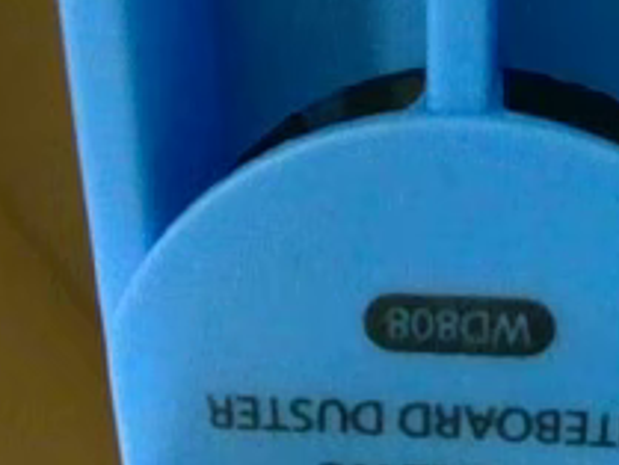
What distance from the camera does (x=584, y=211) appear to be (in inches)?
2.32

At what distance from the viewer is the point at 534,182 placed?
0.193ft

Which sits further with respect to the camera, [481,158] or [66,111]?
[66,111]

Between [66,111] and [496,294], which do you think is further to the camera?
[66,111]

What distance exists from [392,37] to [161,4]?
18 millimetres

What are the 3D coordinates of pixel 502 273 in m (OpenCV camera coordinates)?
(0.013, 0.003, 0.061)

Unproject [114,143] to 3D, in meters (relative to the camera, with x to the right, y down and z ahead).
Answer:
(-0.012, -0.006, 0.067)

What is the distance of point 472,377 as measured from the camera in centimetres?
6.3

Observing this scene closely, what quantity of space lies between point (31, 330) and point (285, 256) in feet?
0.464

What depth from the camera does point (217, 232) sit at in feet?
0.211

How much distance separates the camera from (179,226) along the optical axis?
0.213ft

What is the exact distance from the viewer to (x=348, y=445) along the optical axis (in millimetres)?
67

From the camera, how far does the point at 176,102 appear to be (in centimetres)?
7.1

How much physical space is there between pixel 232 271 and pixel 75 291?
6.12 inches

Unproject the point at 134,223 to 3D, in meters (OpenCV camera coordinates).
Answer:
(-0.011, -0.001, 0.068)

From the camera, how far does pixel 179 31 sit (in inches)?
2.79

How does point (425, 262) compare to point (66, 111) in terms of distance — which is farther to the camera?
point (66, 111)

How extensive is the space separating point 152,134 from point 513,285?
26 mm

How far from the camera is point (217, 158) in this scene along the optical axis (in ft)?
0.257

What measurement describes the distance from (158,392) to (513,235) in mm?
27
